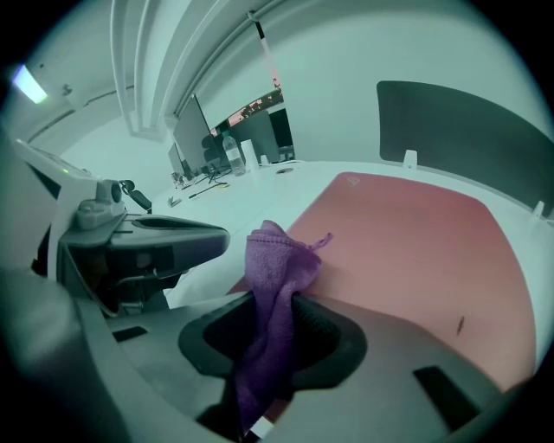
> Where along the depth axis is the purple cloth at pixel x=278, y=259, counting from the camera?
[1] 51 mm [2] 96 mm
2
> What's nearer the camera in this picture, the point at x=248, y=198 or the point at x=307, y=304?
[1] the point at x=307, y=304 [2] the point at x=248, y=198
1
> Could you figure out which of the point at x=293, y=221 and the point at x=203, y=234 is farther away?
[1] the point at x=203, y=234 [2] the point at x=293, y=221
2
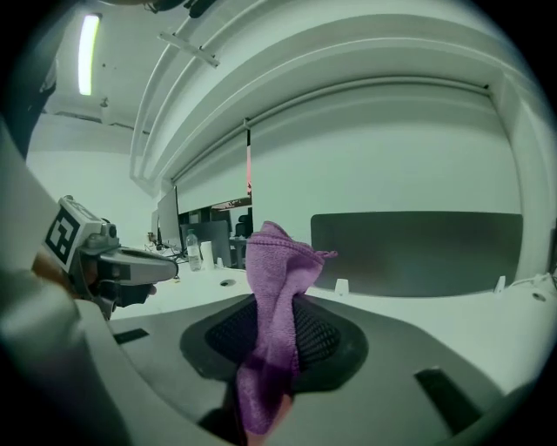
> Where along the depth axis is the cloth at pixel x=278, y=262, counting from the camera?
[1] 174 mm [2] 98 mm
2
> What's nearer the camera in this picture, the point at x=231, y=317 or the point at x=231, y=176?
[1] the point at x=231, y=176 [2] the point at x=231, y=317
2
> Could you figure out which of the point at x=379, y=285 and the point at x=258, y=183 is farther away?
[1] the point at x=258, y=183 [2] the point at x=379, y=285
1
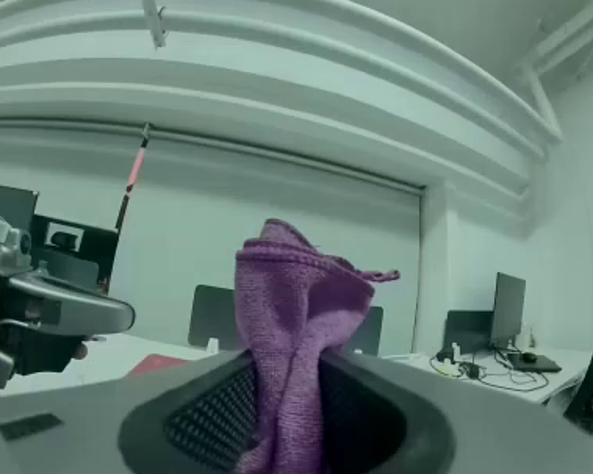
> Where along the depth axis is the point at x=226, y=229, counting from the camera?
[1] 1149 mm [2] 2237 mm
1
> What's nearer the camera in this picture, the cloth at pixel x=280, y=399 or the point at x=445, y=304?
[1] the cloth at pixel x=280, y=399 [2] the point at x=445, y=304
1
> Could you figure out which of the point at x=111, y=260 and the point at x=501, y=110 is farther away?
[1] the point at x=111, y=260 [2] the point at x=501, y=110
2
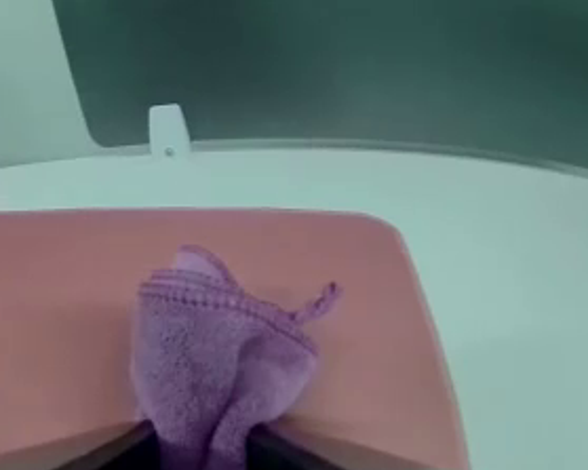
> Where along the depth axis is the purple cloth at pixel x=211, y=367, counting from the camera?
[1] 88 mm [2] 133 mm
1
> What's nearer the camera in this picture, the point at x=253, y=38 or the point at x=41, y=7?
[1] the point at x=253, y=38 [2] the point at x=41, y=7
1
> Could you figure out which of the point at x=47, y=353 and the point at x=456, y=180 is farther away?
[1] the point at x=456, y=180 [2] the point at x=47, y=353
1
